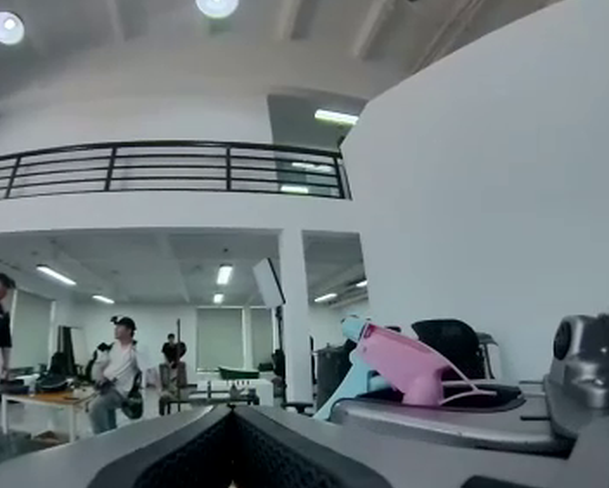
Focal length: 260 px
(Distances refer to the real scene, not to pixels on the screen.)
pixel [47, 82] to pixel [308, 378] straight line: 5.14 meters
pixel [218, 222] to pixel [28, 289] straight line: 4.61 meters
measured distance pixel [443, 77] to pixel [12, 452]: 4.74 meters
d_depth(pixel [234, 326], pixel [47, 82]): 4.42 meters
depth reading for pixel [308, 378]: 2.23 meters
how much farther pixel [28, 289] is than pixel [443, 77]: 1.33 meters
